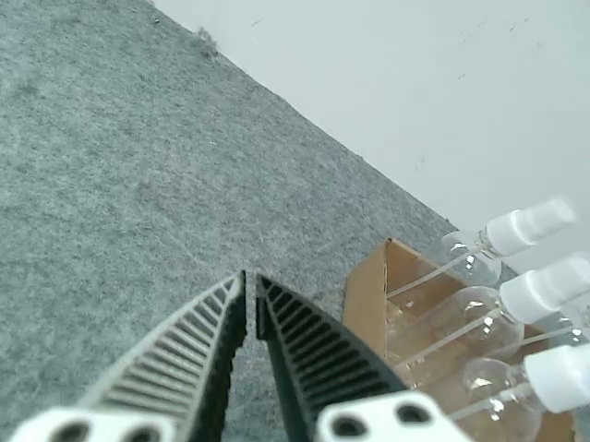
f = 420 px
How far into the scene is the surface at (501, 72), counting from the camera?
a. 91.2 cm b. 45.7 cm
b.
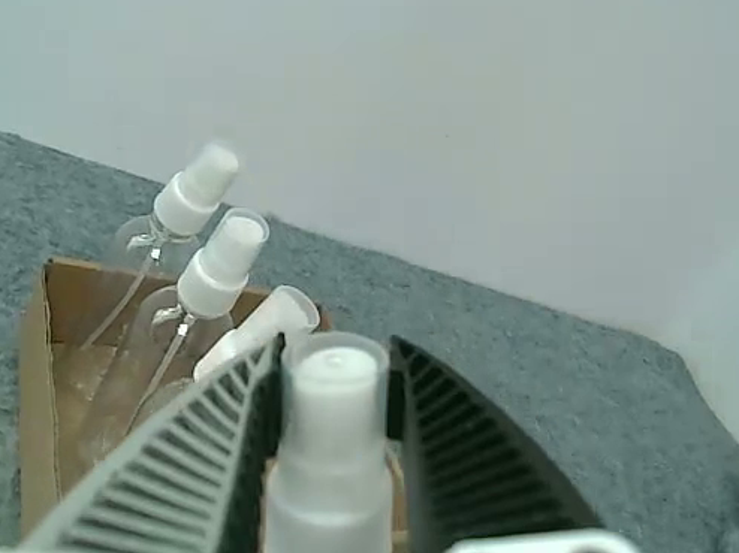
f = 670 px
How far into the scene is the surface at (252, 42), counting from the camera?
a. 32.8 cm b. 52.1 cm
b.
